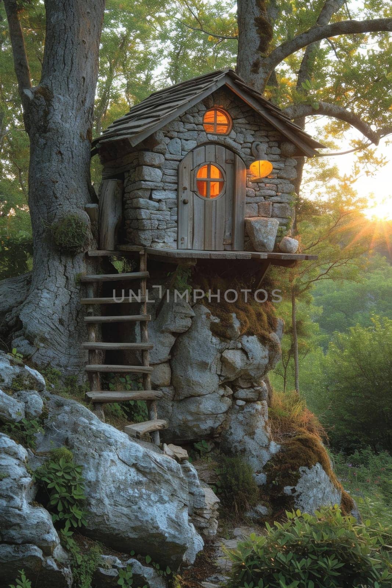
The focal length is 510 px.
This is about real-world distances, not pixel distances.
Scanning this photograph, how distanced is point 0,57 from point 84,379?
1401 centimetres

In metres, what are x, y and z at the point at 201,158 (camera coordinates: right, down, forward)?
(0.09, -2.21, 8.33)

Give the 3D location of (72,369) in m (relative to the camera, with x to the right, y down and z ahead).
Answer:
(-1.93, 1.19, 7.99)

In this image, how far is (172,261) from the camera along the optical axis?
26.2 feet

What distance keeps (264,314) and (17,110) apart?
1458 centimetres

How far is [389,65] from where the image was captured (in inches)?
460

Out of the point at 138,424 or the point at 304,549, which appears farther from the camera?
the point at 138,424

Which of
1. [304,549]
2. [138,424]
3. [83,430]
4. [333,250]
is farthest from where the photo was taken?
[333,250]

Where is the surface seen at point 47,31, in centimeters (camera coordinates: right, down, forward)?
(-262, -464, 898)

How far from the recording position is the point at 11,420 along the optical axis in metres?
5.44

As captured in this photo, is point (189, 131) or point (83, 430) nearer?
point (83, 430)

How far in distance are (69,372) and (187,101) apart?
4.55 meters

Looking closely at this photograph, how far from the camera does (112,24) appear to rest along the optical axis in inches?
780

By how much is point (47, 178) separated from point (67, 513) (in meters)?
5.51

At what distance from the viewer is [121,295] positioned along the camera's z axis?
9047 millimetres

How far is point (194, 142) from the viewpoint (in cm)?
825

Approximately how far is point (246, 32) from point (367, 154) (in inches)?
166

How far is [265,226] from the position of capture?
27.3 ft

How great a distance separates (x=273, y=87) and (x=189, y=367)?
262 inches

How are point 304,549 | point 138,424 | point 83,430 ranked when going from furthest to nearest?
point 138,424 > point 83,430 > point 304,549

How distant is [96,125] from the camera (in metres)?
17.9

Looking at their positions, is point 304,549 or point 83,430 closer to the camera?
point 304,549

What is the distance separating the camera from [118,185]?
333 inches
